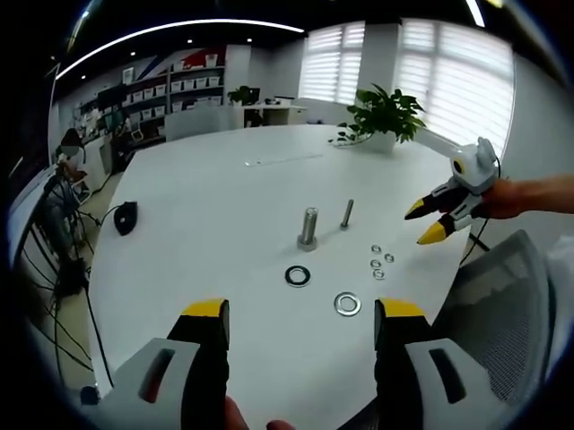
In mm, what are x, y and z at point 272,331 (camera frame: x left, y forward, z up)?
(27, 189, -130)

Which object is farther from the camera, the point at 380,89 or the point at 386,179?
the point at 380,89

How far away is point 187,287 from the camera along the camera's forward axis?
0.218 metres

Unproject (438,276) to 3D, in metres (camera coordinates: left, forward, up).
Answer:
(-0.259, 0.263, -0.105)

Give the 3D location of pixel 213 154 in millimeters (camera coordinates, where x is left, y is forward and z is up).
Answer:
(306, 628, 238)

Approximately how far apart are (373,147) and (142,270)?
101.3 centimetres

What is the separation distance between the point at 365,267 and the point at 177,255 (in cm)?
30.1

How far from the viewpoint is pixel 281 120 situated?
279.2cm

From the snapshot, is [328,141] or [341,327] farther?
[328,141]

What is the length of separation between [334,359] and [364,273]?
0.141 metres

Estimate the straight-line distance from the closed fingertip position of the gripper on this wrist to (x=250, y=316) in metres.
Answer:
0.118

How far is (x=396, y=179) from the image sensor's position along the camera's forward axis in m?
0.592

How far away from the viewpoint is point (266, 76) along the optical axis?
3.667 m

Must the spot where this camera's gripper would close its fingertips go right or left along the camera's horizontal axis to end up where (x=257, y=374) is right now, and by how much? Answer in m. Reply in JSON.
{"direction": "left", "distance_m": 0.043}

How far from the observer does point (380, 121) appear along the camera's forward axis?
0.755m

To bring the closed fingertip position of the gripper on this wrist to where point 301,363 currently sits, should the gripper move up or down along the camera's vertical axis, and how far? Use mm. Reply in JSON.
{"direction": "down", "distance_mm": 97}

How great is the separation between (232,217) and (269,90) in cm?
480.5

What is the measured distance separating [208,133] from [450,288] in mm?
1176

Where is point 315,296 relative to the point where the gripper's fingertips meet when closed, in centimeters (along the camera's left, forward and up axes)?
(-2.2, 11.7, -4.4)

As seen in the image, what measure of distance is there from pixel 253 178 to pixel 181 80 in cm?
419.4

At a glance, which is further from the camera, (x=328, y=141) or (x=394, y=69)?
(x=394, y=69)

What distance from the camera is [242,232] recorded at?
12.50 inches

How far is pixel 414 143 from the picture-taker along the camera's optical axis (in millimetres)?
1440

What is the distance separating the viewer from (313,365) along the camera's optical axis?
15.9 cm

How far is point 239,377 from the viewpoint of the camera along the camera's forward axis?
5.46 inches

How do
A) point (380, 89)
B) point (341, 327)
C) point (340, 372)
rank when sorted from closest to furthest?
point (340, 372), point (341, 327), point (380, 89)

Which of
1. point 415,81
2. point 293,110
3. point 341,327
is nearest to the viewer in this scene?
point 341,327
